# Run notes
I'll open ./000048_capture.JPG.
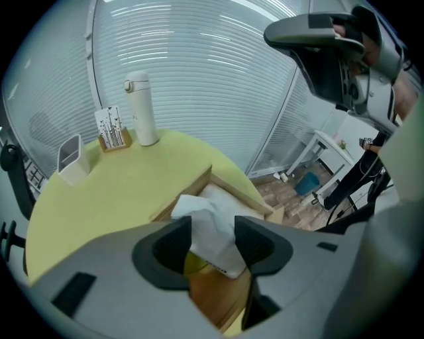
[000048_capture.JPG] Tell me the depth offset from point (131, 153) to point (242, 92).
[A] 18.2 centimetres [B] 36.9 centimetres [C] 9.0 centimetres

A

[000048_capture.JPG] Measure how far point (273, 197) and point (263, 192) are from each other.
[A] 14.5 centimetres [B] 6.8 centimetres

A

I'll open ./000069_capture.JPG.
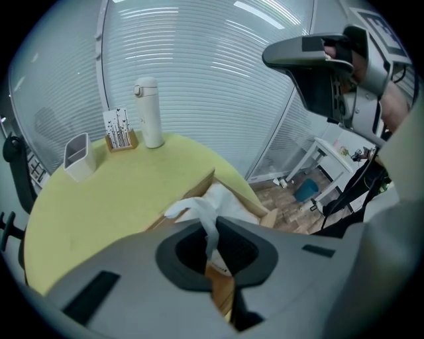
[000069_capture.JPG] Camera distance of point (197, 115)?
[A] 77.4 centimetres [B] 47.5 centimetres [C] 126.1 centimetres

B

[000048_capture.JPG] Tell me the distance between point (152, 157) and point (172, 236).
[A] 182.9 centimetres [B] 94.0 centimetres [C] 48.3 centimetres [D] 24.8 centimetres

D

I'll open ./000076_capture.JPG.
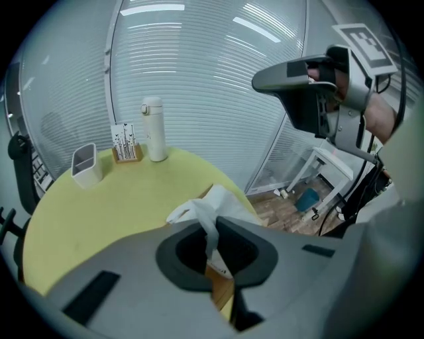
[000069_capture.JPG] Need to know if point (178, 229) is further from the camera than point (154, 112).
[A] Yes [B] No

B

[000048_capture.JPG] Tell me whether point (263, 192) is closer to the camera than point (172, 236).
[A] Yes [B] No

B

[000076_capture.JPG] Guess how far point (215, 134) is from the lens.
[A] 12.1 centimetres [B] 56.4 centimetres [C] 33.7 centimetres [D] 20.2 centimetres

B

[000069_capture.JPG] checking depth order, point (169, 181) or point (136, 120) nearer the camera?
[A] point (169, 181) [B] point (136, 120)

A

